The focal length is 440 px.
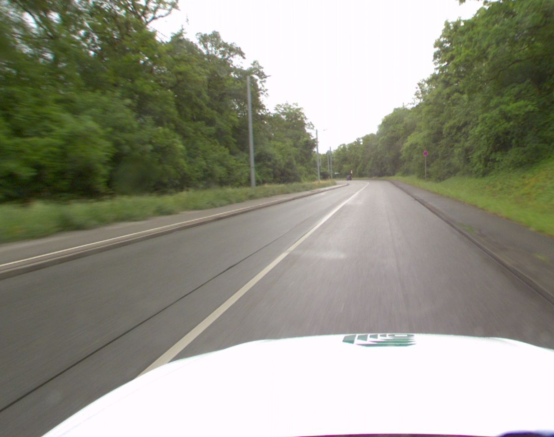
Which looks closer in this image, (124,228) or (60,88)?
(124,228)

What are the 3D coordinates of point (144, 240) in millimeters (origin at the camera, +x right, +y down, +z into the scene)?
(-3017, 462, 11667)

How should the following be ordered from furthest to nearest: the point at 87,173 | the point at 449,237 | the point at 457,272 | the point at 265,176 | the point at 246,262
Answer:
the point at 265,176 → the point at 87,173 → the point at 449,237 → the point at 246,262 → the point at 457,272

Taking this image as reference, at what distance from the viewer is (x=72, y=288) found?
6864 mm

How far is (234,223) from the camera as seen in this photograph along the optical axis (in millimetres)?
14859

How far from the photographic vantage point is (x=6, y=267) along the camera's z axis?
834 cm

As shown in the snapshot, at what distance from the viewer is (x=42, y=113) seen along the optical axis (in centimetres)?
1927

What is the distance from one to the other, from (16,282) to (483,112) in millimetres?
24545

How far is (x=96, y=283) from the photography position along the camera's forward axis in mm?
7121

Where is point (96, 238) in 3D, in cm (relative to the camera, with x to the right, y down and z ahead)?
(-402, 38, 1158)

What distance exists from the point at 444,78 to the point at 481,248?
32.1 m

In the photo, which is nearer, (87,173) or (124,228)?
(124,228)

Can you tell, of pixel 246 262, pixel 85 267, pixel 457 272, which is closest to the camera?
pixel 457 272

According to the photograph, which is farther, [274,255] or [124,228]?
[124,228]

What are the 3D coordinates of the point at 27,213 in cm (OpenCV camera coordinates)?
(-630, -23, 1334)

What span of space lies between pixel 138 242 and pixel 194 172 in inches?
807

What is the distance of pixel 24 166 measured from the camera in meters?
17.7

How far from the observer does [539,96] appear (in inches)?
863

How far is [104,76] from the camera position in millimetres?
27946

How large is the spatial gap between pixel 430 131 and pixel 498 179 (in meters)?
21.0

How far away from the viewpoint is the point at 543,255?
6.06 meters

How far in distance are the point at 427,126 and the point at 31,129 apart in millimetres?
39293

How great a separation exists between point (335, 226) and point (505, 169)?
16.0 m
